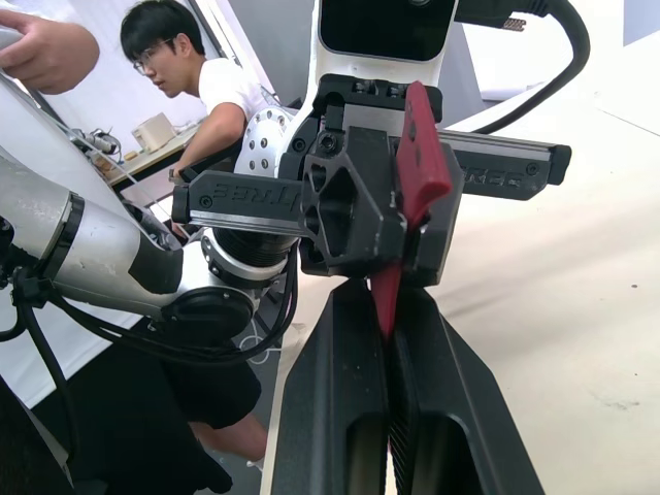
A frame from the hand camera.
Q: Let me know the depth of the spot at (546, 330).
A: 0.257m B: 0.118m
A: A
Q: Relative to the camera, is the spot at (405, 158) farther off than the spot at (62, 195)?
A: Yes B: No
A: B
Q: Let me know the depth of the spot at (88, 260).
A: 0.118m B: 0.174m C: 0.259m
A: C
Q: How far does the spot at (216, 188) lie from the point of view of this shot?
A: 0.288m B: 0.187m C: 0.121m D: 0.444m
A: C
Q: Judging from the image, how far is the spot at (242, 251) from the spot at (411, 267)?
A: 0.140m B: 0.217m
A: B
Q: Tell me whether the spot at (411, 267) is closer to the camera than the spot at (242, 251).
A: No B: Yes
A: B
